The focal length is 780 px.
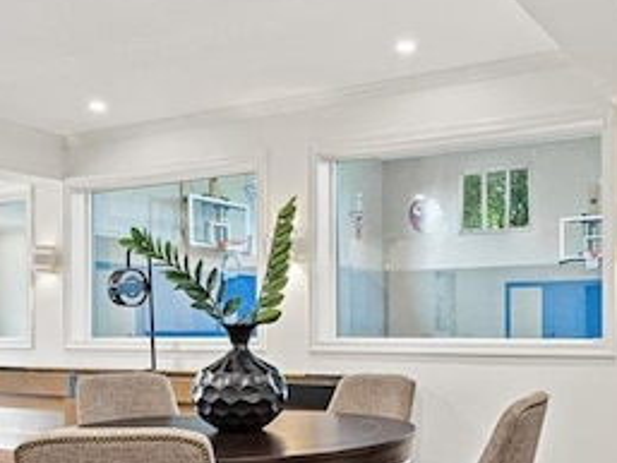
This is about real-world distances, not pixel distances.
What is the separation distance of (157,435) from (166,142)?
5.07m

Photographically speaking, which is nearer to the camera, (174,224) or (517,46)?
(517,46)

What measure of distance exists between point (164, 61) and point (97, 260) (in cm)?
275

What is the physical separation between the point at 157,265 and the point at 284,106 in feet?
6.19

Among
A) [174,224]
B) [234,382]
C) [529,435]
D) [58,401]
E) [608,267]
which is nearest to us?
[529,435]

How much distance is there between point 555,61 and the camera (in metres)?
4.73

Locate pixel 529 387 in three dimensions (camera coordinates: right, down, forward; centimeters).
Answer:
(140, 98, 468)

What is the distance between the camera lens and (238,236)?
6349 mm

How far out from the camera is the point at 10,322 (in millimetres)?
7931

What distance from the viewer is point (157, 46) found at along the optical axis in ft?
16.0

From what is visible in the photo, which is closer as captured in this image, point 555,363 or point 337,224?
point 555,363

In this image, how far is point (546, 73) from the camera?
4.81 m

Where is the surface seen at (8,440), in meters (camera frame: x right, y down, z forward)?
(-2.76, 1.98, 7.55)

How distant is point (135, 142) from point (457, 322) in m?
3.18

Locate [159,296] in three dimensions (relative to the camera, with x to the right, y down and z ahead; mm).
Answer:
(-1235, 580, 6850)

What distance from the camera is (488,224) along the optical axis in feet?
17.5

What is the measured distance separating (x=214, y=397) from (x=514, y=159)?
3140 mm

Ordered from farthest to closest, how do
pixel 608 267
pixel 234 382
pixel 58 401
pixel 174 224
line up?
pixel 174 224, pixel 58 401, pixel 608 267, pixel 234 382

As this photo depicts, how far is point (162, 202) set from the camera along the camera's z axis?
694 cm

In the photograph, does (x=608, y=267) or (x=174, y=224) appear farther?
(x=174, y=224)

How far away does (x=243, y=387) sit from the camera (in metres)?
2.78

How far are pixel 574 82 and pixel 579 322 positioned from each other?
58.7 inches

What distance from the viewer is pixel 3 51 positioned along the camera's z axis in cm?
504
